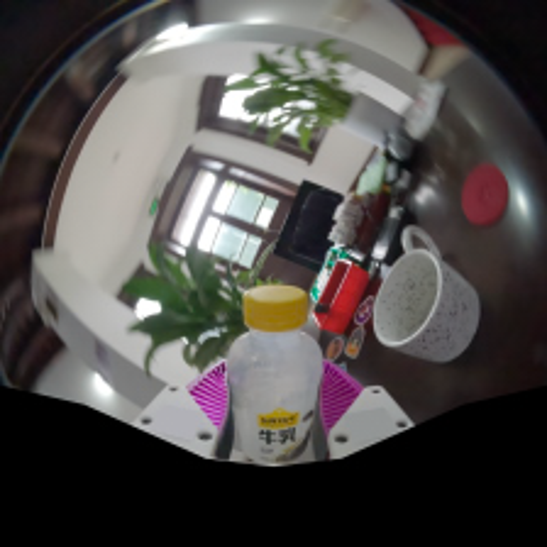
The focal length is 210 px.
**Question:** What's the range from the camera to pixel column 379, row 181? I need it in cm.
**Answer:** Roughly 41.0 cm.

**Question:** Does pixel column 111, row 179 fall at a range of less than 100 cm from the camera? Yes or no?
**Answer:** no

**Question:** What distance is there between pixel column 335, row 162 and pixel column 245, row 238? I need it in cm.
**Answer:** About 196.9 cm.

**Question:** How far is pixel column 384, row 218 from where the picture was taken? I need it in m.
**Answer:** 0.409 m, roughly.

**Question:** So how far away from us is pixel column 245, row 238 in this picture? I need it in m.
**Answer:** I'd estimate 3.628 m.

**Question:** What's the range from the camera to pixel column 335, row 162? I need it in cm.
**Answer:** Pixel column 335, row 162 sits about 291.3 cm away.

